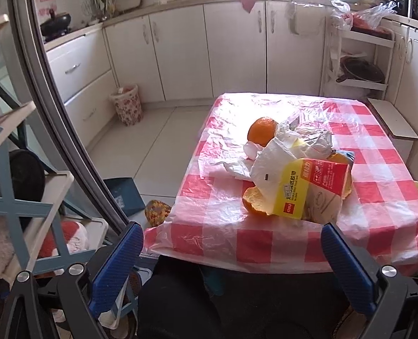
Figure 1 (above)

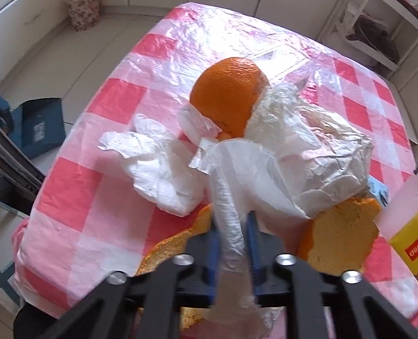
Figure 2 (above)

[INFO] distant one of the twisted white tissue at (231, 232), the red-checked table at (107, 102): The red-checked table
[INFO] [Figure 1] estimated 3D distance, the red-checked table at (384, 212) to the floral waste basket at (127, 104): 151.6 centimeters
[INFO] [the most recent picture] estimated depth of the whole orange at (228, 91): 16.4 centimeters
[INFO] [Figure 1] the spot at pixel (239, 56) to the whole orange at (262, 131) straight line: 103.9 centimeters
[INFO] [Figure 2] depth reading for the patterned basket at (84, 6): 79.7 centimeters
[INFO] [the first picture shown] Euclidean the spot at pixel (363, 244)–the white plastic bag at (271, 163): 21.1 centimeters
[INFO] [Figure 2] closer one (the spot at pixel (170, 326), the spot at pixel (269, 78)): The spot at pixel (170, 326)
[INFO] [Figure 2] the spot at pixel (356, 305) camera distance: 4.6 centimeters
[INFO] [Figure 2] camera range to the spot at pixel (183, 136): 21.4 centimeters
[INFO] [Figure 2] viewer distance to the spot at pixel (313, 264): 14.1 centimeters
